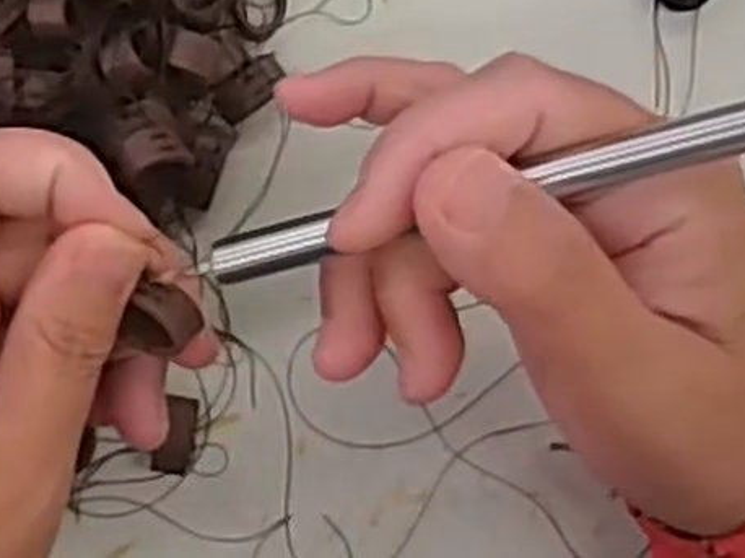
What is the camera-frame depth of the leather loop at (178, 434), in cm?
32.9
